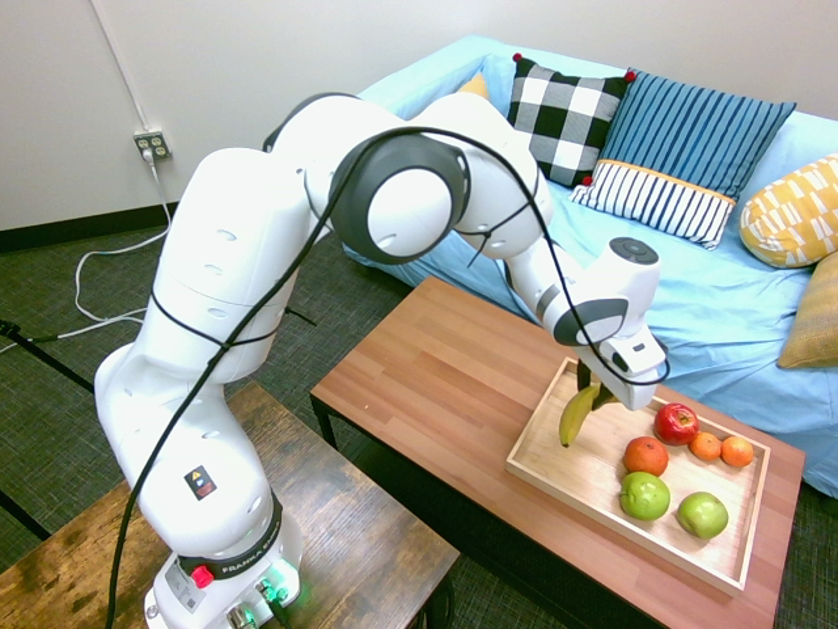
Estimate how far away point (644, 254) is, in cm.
72.0
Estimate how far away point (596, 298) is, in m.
0.713
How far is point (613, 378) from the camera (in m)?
0.854
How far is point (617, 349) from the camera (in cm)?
79.5
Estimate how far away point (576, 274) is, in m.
0.748
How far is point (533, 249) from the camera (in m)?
0.568
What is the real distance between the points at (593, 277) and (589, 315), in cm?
5.6
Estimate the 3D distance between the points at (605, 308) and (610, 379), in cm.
19.8
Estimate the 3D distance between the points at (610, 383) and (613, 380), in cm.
1.1
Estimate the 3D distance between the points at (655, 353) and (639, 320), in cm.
5.7
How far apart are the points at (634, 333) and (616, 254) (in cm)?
14.2
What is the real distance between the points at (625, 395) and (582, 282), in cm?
22.9
